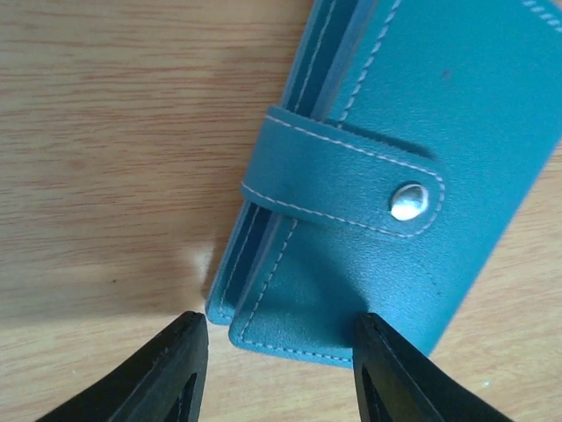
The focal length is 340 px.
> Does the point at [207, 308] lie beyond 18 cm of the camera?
no
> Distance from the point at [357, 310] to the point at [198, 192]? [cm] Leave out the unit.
5.3
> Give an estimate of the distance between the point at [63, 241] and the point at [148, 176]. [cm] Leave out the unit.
2.7
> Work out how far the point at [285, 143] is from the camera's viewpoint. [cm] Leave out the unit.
7.3
